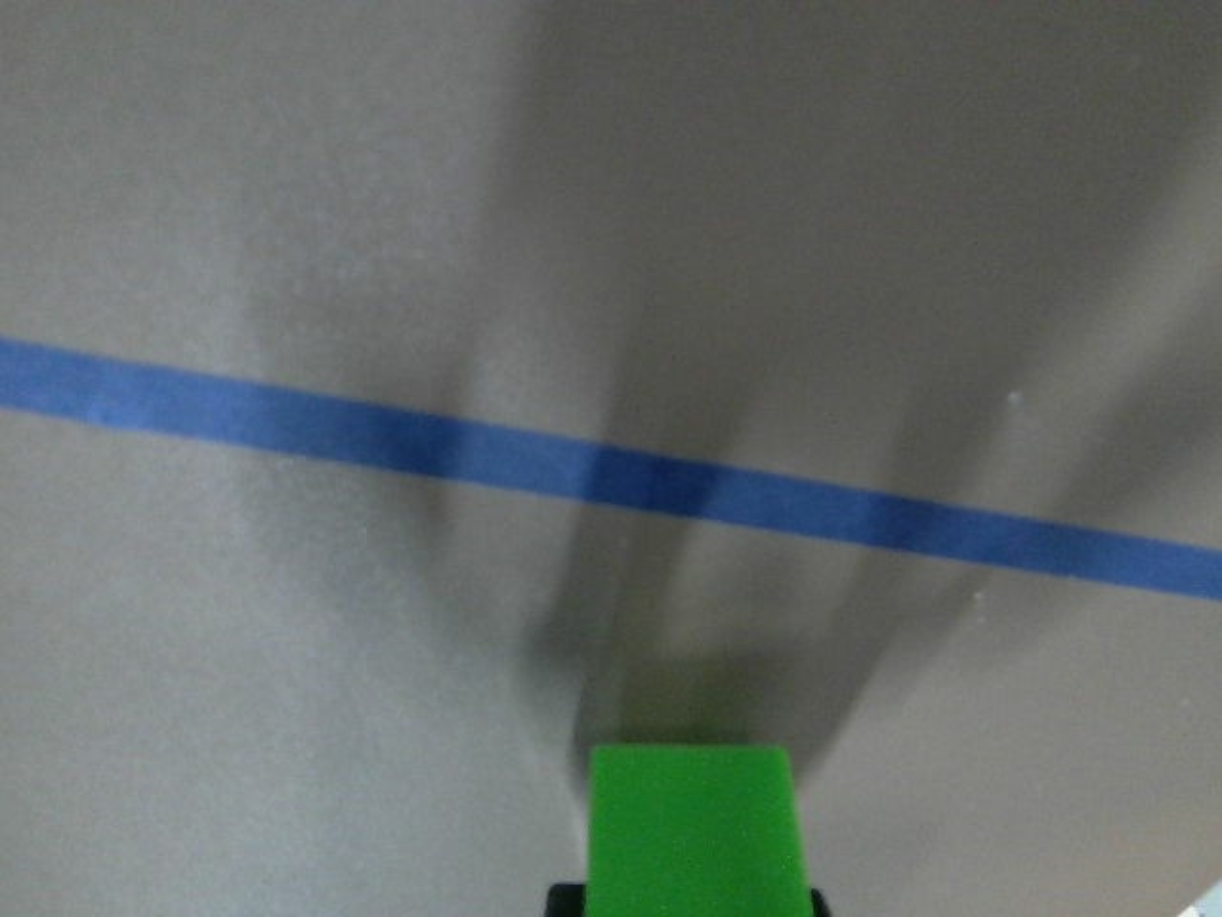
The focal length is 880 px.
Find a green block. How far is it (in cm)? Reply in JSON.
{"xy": [694, 822], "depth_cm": 14.1}
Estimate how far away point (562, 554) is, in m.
0.132
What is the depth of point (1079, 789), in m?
0.183
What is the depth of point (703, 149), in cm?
9.9
